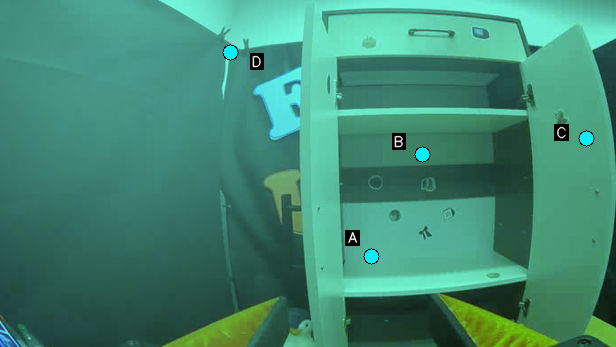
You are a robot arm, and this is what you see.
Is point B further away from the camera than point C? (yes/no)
Yes

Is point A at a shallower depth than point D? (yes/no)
Yes

